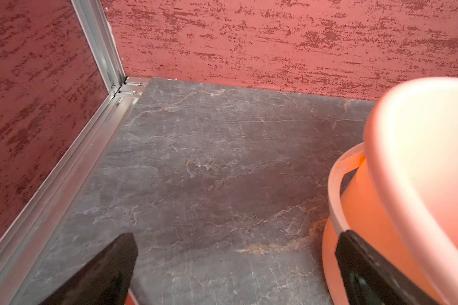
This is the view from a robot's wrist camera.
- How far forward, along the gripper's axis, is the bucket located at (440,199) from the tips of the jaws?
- ~9.3 cm.
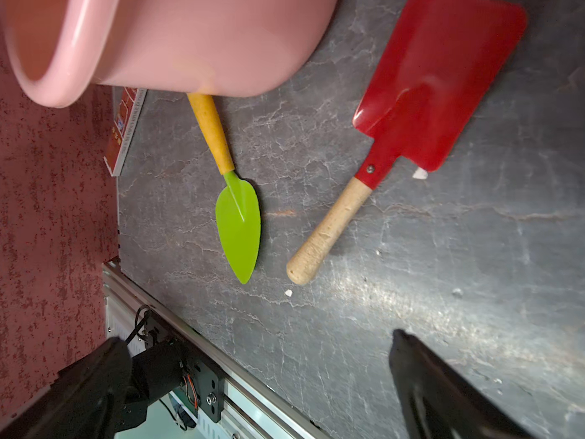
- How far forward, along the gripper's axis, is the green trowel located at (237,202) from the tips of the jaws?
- ~21.3 cm.
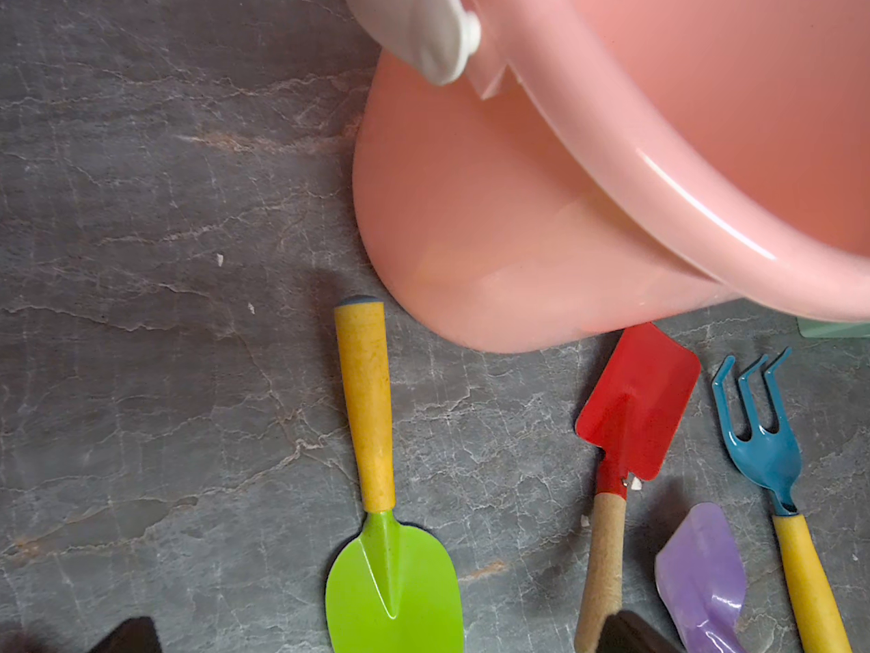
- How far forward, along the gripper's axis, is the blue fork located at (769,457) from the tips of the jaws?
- ~21.7 cm.
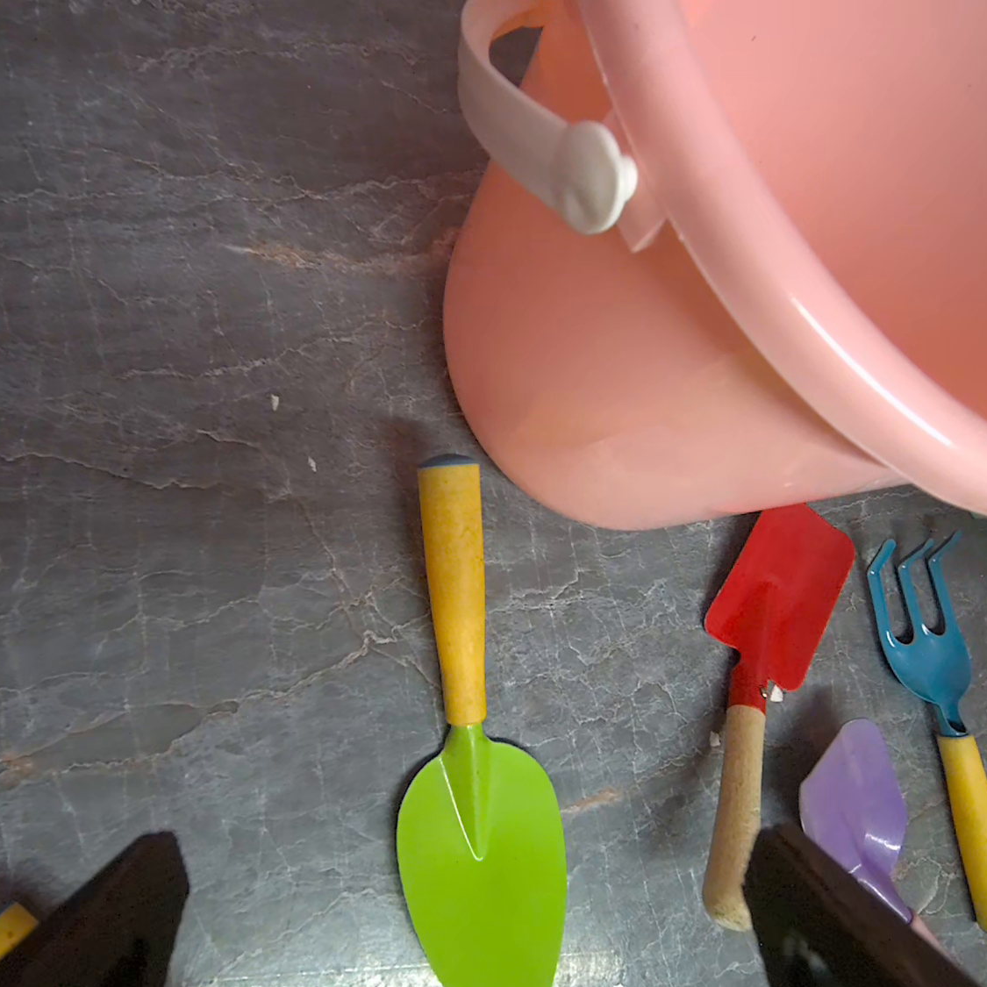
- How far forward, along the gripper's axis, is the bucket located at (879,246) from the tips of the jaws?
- ~18.2 cm.
